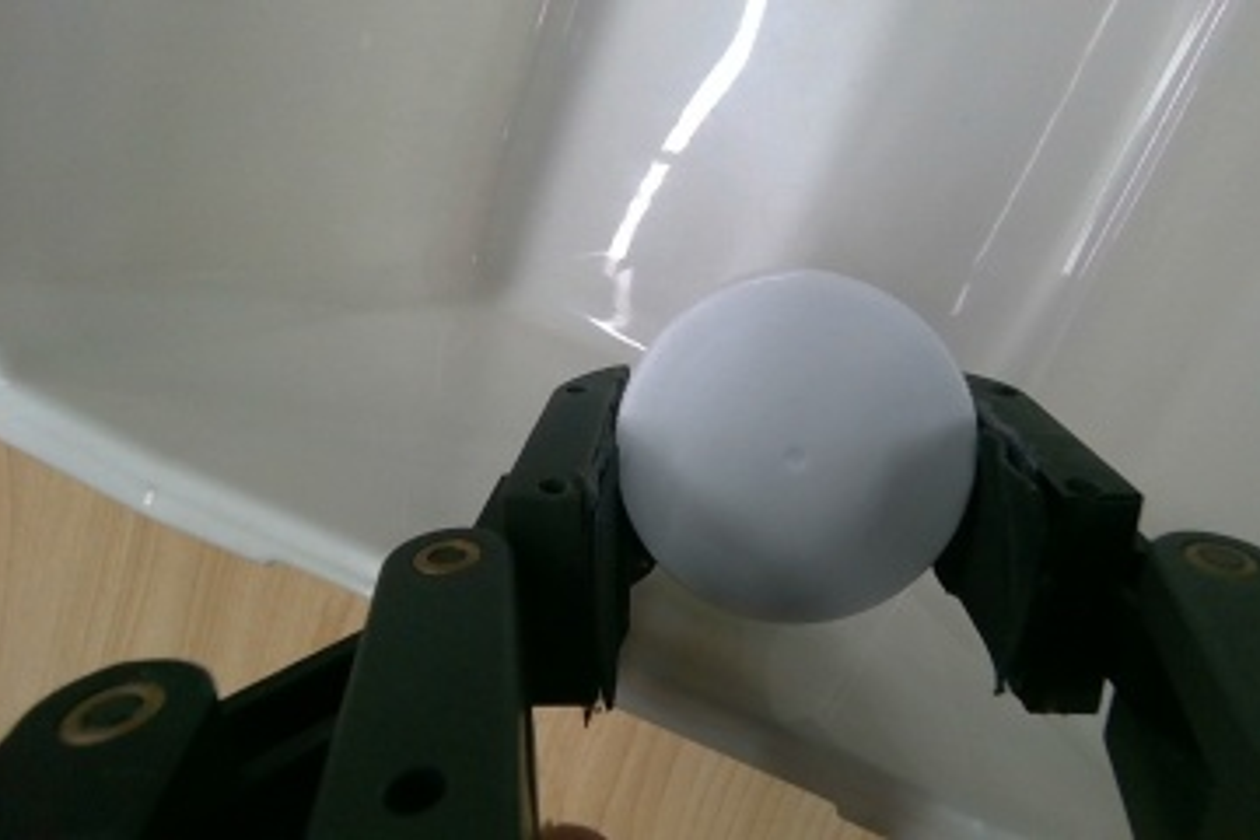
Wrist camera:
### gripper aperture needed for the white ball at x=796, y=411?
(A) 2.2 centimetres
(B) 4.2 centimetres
B

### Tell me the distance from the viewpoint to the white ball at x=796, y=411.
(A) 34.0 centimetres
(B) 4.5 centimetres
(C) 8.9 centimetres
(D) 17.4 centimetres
C

